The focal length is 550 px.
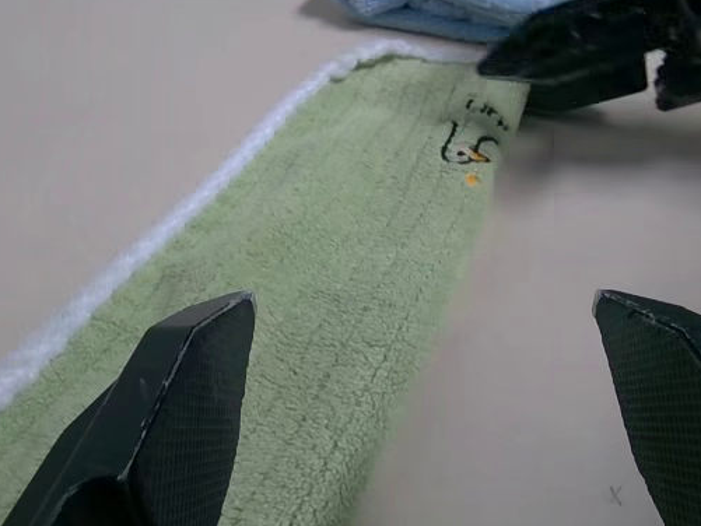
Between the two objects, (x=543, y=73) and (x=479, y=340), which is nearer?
(x=479, y=340)

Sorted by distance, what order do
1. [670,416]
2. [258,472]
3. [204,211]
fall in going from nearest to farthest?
[670,416] < [258,472] < [204,211]

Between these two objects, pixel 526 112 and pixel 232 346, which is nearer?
pixel 232 346

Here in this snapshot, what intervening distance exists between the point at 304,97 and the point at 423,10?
0.121 m

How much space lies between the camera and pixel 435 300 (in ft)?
0.601

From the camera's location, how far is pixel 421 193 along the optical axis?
0.221 m

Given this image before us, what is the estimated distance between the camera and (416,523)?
0.450 feet

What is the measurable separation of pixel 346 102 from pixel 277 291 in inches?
5.10

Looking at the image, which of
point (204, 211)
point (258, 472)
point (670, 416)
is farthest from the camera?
point (204, 211)

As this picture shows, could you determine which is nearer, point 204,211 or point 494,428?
point 494,428

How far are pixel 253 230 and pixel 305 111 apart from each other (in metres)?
0.092

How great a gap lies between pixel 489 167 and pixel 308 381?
12.8cm

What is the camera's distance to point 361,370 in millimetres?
163

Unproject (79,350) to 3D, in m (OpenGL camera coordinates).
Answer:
(-0.082, -0.026, -0.169)

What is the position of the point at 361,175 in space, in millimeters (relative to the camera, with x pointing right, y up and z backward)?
(5, 36, -228)

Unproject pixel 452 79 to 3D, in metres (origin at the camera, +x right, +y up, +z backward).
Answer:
(0.054, 0.097, -0.287)

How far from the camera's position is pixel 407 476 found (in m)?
0.145

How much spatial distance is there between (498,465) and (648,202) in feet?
0.470

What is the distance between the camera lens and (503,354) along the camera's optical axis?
173mm

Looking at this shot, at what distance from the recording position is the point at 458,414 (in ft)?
0.518

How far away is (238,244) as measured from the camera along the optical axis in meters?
0.199

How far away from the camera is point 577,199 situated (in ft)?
0.749

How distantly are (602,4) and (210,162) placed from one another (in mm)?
181
